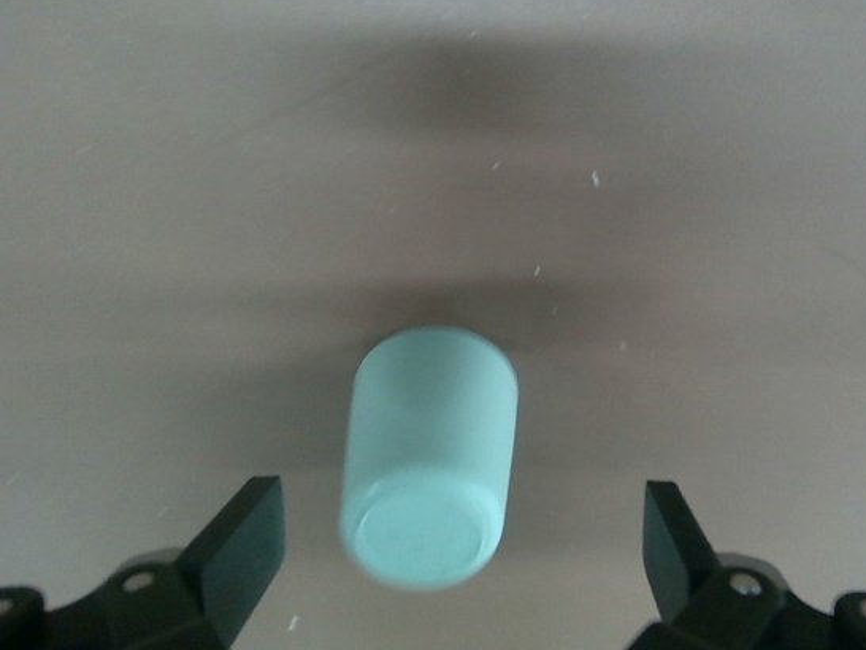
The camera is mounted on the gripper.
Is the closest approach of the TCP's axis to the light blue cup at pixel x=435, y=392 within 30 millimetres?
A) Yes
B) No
A) Yes
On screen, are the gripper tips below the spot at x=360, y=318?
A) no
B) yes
B) yes
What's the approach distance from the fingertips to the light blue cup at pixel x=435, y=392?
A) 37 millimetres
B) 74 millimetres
B) 74 millimetres
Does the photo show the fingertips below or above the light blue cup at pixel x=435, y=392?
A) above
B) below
B) below
